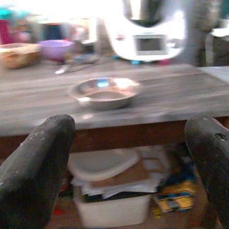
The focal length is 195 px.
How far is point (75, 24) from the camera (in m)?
0.855
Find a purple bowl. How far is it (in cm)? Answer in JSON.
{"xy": [55, 48], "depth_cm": 75.1}
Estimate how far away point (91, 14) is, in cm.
87.7
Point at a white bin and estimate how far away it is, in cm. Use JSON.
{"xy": [112, 210], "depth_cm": 84.4}
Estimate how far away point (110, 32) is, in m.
0.720
